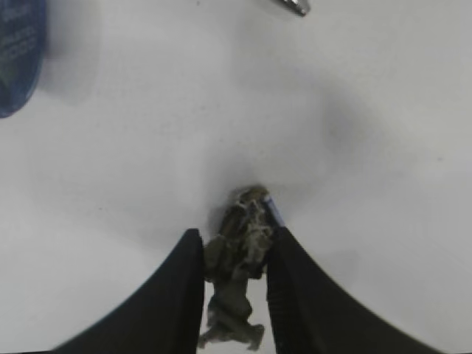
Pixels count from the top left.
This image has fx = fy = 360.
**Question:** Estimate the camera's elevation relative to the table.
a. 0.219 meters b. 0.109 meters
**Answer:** b.

